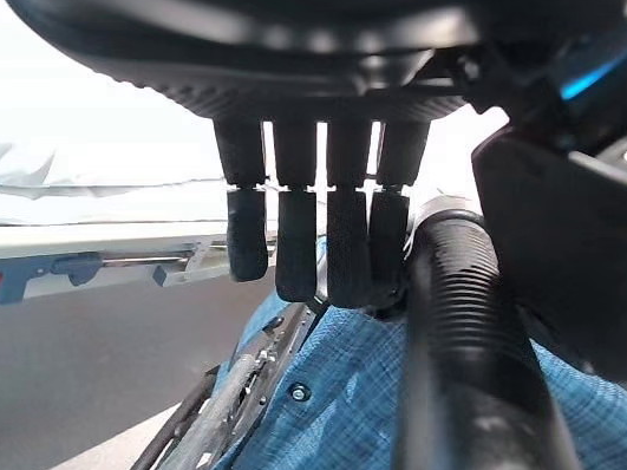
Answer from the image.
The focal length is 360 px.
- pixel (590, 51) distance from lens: 2.0 inches
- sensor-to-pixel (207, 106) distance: 2.8 inches
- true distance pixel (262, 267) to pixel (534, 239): 3.2 inches
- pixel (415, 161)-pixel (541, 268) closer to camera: pixel (541, 268)
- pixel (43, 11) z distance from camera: 2.1 inches
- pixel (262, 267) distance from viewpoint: 4.7 inches
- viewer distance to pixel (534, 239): 2.5 inches
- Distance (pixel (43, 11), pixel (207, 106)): 1.0 inches
